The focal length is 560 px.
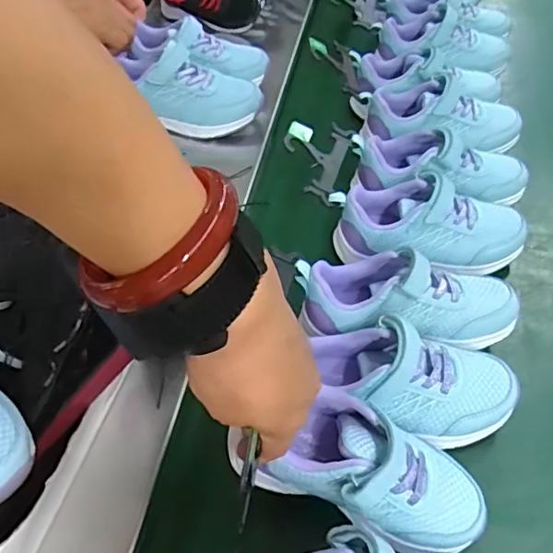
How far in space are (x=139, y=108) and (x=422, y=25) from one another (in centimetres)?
65.0

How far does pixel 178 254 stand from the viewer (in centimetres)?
19.7

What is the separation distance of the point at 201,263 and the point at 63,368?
0.684 feet

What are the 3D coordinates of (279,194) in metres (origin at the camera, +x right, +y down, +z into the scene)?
(0.004, -0.095, 0.639)

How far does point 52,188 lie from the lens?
0.172 m

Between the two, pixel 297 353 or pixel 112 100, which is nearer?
pixel 112 100

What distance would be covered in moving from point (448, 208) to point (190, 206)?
36.2cm

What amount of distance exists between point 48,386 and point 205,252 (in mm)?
219

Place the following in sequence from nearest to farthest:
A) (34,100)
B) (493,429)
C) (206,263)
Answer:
(34,100) < (206,263) < (493,429)

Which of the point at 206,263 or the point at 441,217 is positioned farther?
the point at 441,217

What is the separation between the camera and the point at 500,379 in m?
0.422

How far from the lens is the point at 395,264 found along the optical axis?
46.8 cm

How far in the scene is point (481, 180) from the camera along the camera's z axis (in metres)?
0.561

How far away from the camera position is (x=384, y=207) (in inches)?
21.49

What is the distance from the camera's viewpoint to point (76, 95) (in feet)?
0.544

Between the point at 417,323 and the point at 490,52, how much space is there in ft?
1.559

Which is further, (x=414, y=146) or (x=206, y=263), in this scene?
(x=414, y=146)

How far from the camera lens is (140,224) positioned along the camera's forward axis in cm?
18.3

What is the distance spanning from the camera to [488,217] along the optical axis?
52.4 cm

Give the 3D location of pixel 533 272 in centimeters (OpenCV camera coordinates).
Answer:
(24.6, -0.4, 53.4)

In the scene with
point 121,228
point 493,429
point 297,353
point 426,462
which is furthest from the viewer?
point 493,429

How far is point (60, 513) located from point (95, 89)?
1.050 ft

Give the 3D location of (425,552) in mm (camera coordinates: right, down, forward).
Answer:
(97, 181, 364)
